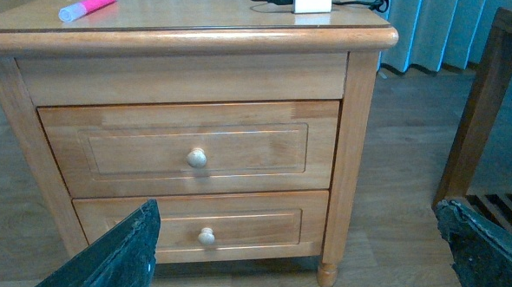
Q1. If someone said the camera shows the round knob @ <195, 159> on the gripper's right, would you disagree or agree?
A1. disagree

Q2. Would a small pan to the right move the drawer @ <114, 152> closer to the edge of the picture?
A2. yes

